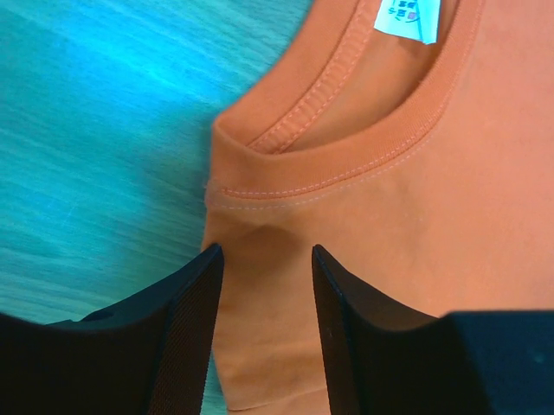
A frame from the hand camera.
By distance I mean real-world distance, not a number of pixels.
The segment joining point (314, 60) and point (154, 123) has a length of 72 mm.
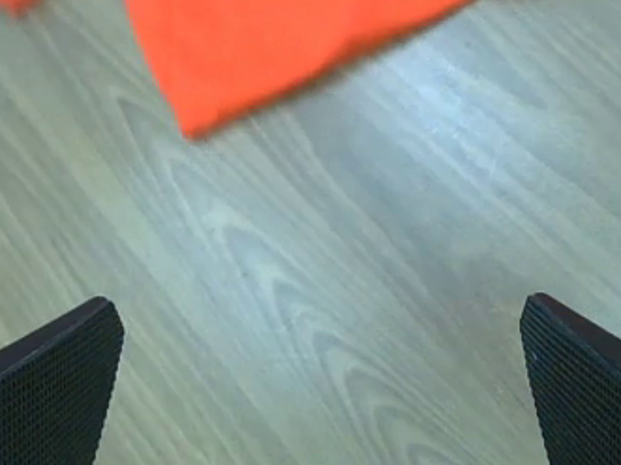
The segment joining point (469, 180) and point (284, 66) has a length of 102 mm.
